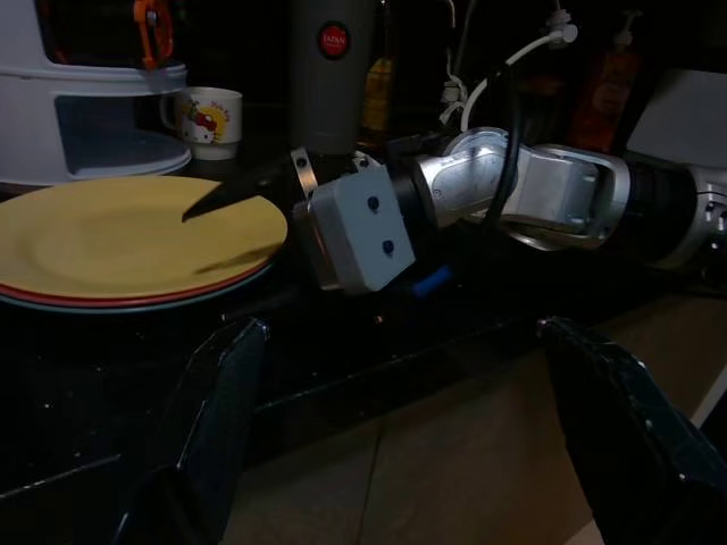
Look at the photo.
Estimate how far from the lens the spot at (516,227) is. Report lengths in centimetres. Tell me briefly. Roughly 30.1 cm.
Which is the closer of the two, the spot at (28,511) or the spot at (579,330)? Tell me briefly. The spot at (579,330), by the look of it.
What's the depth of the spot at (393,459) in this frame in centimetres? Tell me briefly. Maybe 39.5 cm.
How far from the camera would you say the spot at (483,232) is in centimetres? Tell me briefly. About 27.3 cm.
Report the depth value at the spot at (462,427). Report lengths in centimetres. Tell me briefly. Roughly 44.2 cm.
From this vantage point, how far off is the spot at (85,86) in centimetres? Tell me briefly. I'd estimate 41.9 cm.
